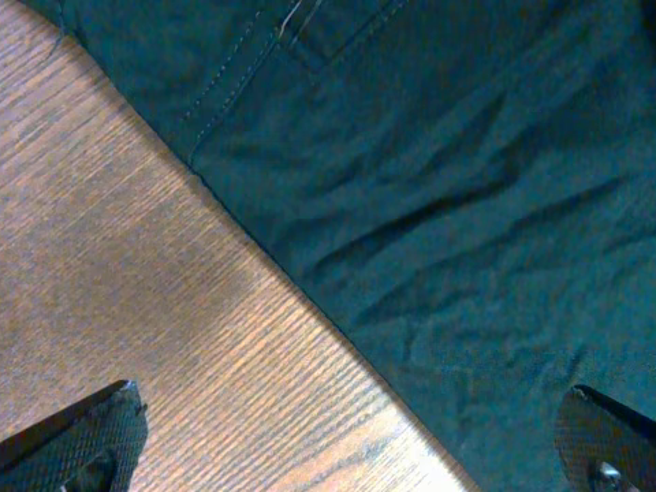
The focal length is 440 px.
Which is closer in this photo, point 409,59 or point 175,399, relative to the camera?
point 175,399

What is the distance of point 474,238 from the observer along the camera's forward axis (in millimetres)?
197

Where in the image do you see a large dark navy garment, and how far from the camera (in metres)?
(491, 205), 0.200 metres

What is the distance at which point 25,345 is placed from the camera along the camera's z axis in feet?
0.57

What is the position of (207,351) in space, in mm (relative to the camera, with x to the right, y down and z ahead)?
(-48, 42, 180)

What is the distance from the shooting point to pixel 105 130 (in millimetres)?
182

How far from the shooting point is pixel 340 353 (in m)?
0.19

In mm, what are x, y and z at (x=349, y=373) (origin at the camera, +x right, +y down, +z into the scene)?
(9, 53, 186)

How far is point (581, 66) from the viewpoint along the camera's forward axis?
0.692 ft

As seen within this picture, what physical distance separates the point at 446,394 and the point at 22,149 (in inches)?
7.84

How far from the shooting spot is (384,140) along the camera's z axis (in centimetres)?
19.6

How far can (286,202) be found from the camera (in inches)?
7.42

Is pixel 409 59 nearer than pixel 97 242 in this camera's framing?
No

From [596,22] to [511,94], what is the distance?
0.205ft

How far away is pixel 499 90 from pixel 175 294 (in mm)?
171

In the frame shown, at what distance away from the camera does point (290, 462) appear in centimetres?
18.1

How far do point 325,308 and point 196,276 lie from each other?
0.05m
